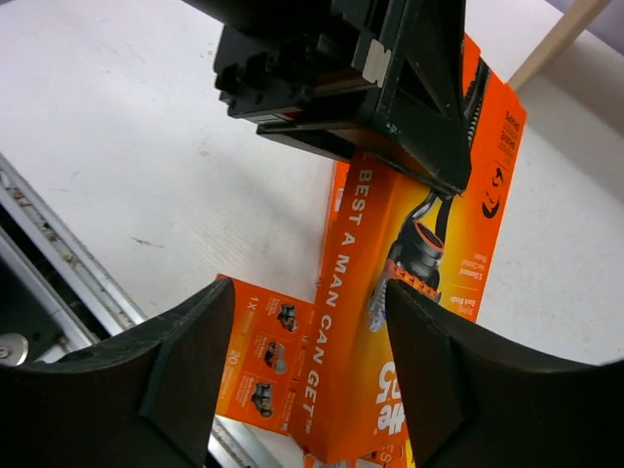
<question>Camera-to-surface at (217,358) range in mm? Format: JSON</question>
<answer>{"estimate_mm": 128}</answer>
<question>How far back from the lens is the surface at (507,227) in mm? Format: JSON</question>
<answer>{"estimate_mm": 402}</answer>
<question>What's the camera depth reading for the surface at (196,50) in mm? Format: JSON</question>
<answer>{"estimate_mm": 431}</answer>
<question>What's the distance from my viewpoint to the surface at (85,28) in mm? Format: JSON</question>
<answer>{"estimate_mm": 419}</answer>
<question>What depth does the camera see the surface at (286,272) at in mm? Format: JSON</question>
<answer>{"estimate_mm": 346}</answer>
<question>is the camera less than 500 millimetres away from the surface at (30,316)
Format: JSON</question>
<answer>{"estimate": true}</answer>
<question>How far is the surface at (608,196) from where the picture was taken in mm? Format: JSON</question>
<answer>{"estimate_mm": 440}</answer>
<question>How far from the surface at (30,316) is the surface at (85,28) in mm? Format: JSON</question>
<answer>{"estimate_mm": 317}</answer>
